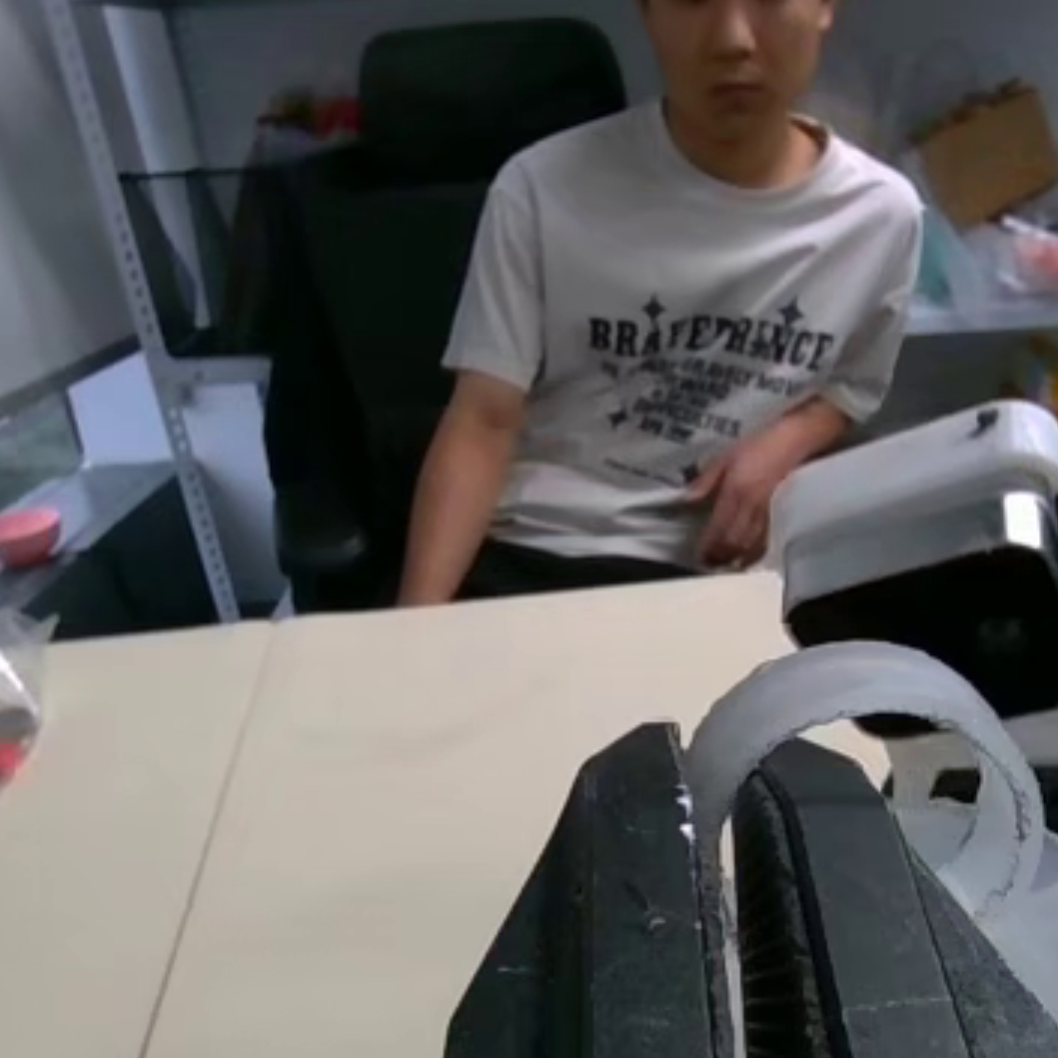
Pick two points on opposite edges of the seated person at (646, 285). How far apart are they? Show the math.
Actual span ≈ 44.3 cm
Edges: (470, 247), (901, 340)
Apparent span = √((901 − 470)² + (340 − 247)²) = 441 px
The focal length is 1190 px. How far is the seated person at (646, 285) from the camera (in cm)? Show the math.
Distance from the camera = focal length × actual span / apparent span = 1190 × 44.3 / 441 = 119.5 cm
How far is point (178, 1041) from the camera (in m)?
0.430
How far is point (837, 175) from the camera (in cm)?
109.7
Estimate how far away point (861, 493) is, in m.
0.208
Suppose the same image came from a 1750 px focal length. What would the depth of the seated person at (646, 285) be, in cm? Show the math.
Distance from the camera = focal length × actual span / apparent span = 1750 × 44.3 / 441 = 175.8 cm
